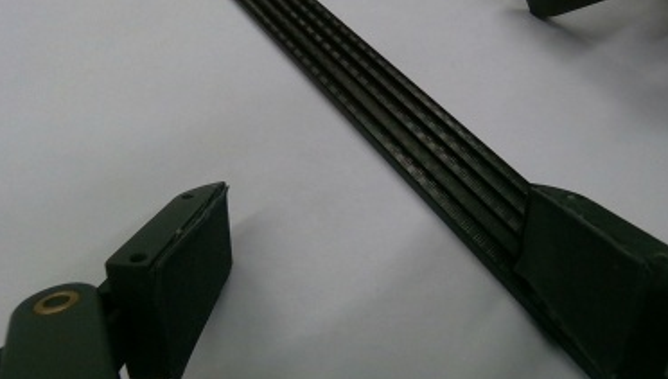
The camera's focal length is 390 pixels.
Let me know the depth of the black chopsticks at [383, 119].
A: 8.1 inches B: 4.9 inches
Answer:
B
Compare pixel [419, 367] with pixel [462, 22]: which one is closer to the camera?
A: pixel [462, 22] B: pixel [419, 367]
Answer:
B
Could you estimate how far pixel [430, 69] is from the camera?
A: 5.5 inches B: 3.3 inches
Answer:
A
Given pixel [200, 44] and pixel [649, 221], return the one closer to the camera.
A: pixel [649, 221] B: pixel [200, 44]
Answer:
A
